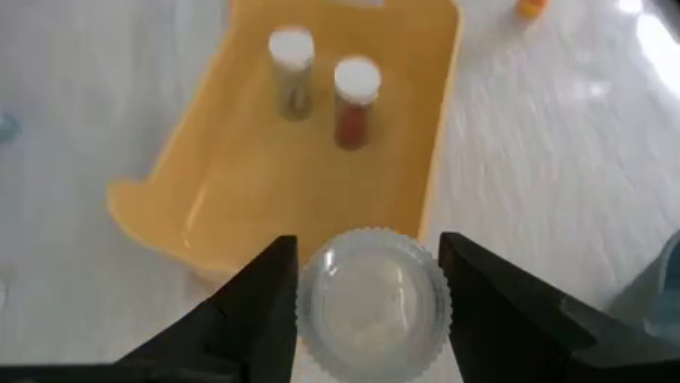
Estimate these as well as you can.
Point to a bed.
bed not visible
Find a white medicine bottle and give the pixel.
x=371, y=305
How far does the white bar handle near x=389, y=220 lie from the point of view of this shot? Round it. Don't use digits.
no white bar handle visible
